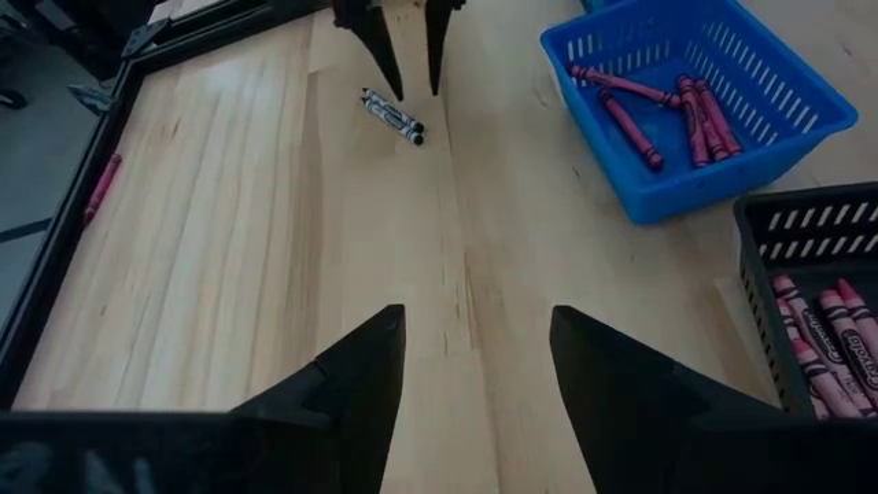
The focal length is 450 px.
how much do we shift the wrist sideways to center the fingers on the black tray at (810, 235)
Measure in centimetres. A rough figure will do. Right 18 cm
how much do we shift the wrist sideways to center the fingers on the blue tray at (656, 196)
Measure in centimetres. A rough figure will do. Right 10 cm
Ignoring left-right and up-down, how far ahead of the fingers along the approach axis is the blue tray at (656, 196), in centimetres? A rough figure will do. About 14 cm
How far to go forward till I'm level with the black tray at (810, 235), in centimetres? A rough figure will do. About 12 cm
